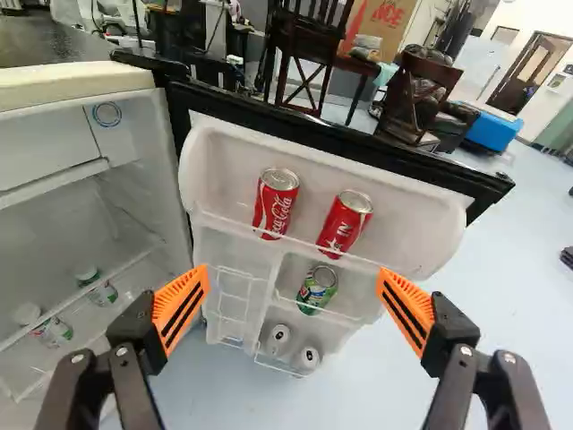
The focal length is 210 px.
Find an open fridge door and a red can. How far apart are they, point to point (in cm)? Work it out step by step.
Open fridge door: at (322, 134), depth ≈ 27.9 cm
Red can: at (276, 204), depth ≈ 29.1 cm
Offset in the image plane ≈ 10.9 cm
Depth offset = 29.1 − 27.9 = 1.2 cm
Total distance = √(offset in the image plane² + depth offset²) = √(10.9² + 1.2²) = 11.0 cm
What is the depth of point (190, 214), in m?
0.330
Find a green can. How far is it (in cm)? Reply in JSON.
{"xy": [318, 290], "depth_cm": 41.0}
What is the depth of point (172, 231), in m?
0.491
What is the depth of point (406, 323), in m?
0.137
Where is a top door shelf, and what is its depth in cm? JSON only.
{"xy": [407, 216], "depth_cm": 33.3}
